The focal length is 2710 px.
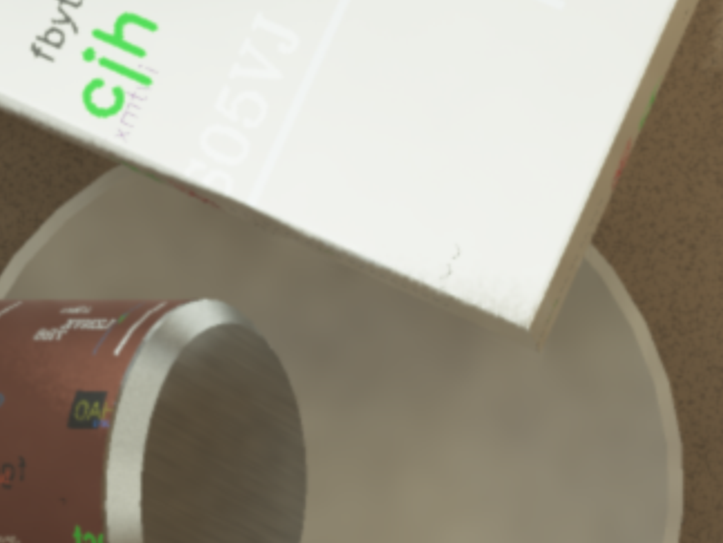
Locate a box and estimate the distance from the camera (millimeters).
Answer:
[355, 63], 497 millimeters

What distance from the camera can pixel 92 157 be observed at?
598 millimetres

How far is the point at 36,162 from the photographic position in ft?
1.959

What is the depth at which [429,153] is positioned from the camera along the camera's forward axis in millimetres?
494

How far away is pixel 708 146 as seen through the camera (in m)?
0.606

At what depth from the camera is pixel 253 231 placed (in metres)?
0.582

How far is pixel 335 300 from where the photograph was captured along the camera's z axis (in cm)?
58.7
